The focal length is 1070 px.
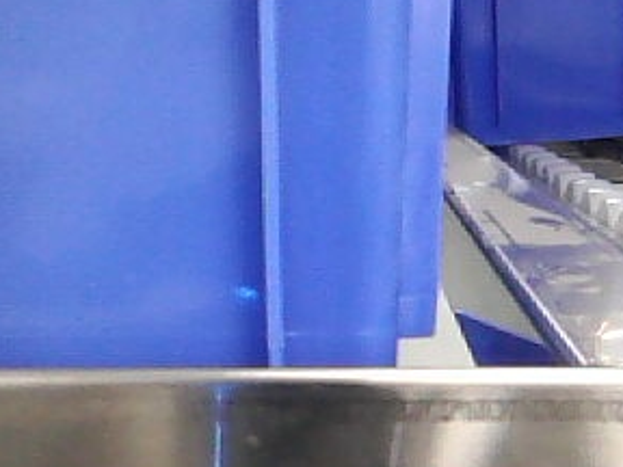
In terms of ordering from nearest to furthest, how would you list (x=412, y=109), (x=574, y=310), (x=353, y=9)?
(x=353, y=9) < (x=412, y=109) < (x=574, y=310)

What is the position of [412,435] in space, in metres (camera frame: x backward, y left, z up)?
(-0.213, -0.020, -0.041)

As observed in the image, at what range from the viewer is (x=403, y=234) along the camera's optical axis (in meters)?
0.24

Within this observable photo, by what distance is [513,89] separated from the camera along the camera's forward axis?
792 mm

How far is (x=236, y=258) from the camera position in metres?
0.21

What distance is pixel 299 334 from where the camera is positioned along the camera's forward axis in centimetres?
21.9

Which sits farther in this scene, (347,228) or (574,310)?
(574,310)

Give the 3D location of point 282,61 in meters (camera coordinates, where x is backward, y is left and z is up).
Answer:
(-0.202, 0.005, 0.032)

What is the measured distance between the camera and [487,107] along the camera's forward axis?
793 millimetres

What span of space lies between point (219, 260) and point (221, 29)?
45 millimetres

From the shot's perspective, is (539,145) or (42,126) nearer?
(42,126)

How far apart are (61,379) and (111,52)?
0.07 metres

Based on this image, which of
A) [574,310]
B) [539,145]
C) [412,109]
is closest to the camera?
[412,109]

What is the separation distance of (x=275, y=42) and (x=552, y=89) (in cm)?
62.4

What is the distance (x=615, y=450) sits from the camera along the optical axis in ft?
0.70

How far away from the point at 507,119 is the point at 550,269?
0.51m

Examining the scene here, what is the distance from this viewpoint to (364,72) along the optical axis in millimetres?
204

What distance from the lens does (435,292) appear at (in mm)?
257

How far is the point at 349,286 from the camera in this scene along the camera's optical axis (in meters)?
0.22

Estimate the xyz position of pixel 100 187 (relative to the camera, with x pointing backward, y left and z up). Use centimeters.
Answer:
(-21.0, 4.1, 0.9)

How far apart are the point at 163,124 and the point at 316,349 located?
5.6 cm

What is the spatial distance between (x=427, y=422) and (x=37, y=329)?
0.265 ft

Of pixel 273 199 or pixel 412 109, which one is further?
pixel 412 109
